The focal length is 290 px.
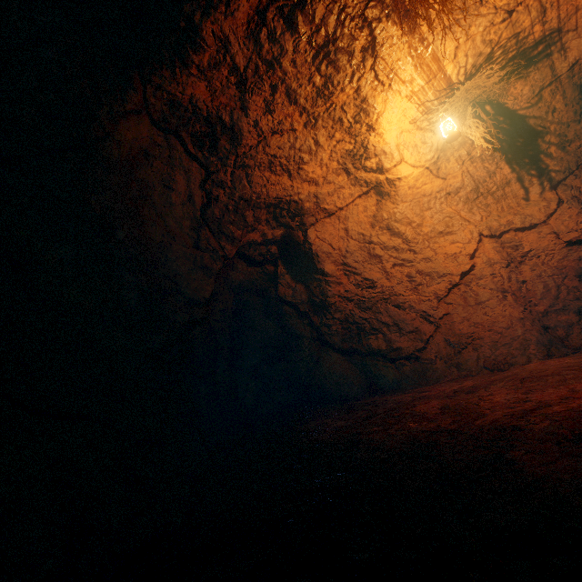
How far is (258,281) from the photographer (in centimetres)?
678

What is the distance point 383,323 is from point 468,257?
7.11 ft

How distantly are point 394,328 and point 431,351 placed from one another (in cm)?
88

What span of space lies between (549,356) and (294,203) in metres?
4.98

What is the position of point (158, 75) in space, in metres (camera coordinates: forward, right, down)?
(3.37, -1.53, -2.49)

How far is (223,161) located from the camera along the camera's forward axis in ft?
15.4

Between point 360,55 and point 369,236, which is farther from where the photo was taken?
point 369,236

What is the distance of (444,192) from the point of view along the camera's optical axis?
6371mm

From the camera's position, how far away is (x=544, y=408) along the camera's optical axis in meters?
2.50

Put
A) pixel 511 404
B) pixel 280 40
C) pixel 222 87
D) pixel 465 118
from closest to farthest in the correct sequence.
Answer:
pixel 511 404
pixel 280 40
pixel 222 87
pixel 465 118

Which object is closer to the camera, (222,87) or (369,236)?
(222,87)

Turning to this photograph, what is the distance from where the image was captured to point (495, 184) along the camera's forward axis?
615 cm

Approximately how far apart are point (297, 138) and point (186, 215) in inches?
90.2

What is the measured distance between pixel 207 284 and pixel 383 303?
3.84 metres

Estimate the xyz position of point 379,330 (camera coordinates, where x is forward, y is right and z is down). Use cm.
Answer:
(642, 196, 87)

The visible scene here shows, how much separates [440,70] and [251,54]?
3.35m

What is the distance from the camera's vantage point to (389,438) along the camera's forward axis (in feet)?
8.78

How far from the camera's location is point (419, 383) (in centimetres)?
549

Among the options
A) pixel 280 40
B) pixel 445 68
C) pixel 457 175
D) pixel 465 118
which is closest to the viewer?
pixel 280 40

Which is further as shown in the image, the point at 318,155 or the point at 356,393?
the point at 356,393

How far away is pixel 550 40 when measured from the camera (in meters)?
4.89

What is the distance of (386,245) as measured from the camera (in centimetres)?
655

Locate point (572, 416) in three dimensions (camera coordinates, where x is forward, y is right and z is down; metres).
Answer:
(2.07, 2.00, 0.89)
